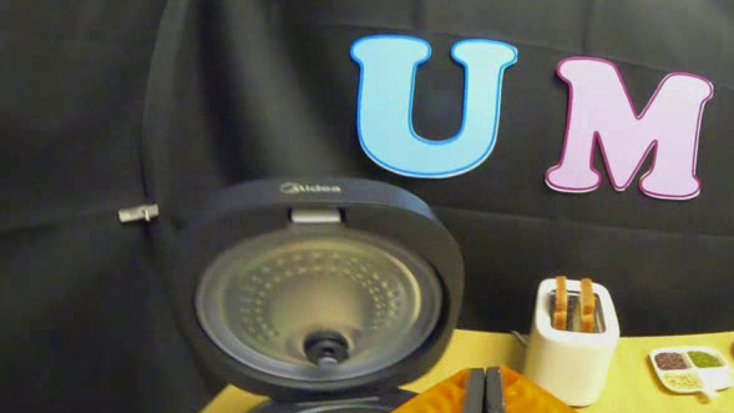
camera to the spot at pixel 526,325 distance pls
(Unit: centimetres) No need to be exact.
77cm

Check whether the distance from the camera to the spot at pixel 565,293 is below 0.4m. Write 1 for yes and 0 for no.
0

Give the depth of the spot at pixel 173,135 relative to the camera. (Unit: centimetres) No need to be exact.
85cm

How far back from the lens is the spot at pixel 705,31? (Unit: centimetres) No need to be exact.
54cm

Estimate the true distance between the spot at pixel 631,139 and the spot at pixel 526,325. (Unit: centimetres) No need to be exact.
50cm

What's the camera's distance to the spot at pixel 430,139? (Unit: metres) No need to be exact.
0.74m

